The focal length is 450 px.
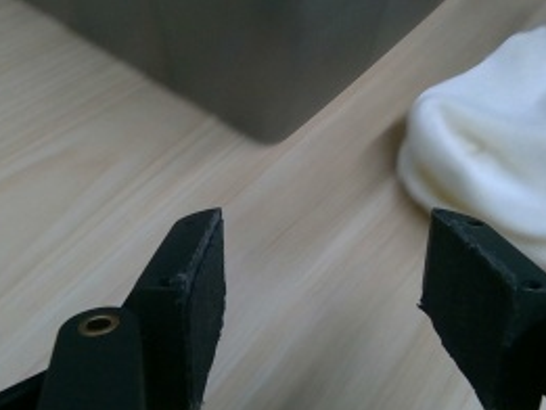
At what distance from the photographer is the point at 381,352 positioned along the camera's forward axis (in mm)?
144

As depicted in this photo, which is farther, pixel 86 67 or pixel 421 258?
pixel 86 67

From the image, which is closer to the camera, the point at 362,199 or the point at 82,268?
the point at 82,268

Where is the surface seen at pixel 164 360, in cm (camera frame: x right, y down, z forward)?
(-1.7, 2.5, 7.3)

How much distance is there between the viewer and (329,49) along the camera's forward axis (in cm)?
17.6

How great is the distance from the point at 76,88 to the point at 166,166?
2.55 inches

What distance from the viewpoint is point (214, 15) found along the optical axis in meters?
0.15

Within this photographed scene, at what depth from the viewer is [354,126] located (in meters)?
0.20

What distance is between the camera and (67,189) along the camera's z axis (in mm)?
176

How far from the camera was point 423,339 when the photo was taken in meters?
0.15

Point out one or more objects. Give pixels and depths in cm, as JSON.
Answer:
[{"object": "box", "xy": [262, 26], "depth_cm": 14.4}]

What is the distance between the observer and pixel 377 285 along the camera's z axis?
15.8 centimetres

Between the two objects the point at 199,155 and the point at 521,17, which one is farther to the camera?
the point at 521,17

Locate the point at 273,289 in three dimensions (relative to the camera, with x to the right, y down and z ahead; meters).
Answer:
(0.000, 0.029, 0.155)

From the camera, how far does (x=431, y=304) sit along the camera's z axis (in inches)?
3.75

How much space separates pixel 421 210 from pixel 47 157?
15.2cm

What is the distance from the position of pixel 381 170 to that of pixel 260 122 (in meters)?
0.05

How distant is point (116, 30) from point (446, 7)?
188mm
